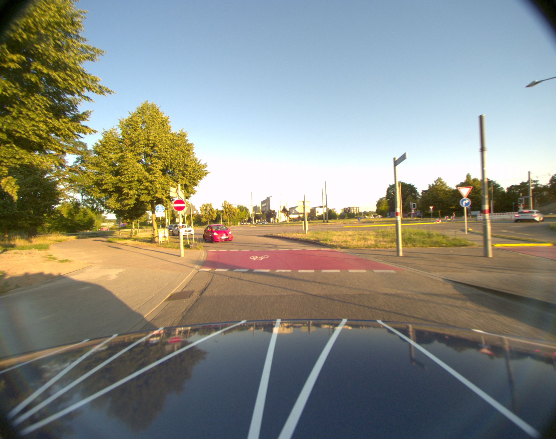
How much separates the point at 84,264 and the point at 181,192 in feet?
29.2

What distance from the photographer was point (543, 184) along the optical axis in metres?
73.4

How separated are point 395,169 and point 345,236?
7496mm

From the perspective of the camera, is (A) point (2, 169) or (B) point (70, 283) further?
(A) point (2, 169)

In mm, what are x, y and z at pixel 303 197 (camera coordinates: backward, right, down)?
(-16347, 2063, -1990)

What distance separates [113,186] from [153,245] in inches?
195

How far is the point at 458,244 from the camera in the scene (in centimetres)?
881

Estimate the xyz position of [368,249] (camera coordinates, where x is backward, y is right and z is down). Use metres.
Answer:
(-9.20, 4.23, 1.32)

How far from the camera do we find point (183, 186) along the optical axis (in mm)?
17551

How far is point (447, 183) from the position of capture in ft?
205

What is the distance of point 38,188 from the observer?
18.1 metres

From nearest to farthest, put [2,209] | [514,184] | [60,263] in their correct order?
[60,263] → [2,209] → [514,184]

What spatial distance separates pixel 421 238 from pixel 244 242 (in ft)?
37.4

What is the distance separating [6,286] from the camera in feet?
19.5

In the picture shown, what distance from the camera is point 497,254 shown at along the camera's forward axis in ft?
23.8

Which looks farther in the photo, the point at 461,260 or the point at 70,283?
the point at 461,260

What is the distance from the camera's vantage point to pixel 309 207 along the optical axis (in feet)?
55.7

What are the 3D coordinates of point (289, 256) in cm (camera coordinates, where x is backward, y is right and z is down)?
(-887, 48, 158)

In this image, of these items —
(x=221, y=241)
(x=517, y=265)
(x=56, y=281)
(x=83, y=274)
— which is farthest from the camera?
(x=221, y=241)

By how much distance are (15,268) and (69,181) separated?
2451 centimetres

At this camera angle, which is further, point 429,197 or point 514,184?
point 514,184

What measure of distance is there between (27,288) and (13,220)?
1951 cm

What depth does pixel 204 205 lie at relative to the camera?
71745 mm
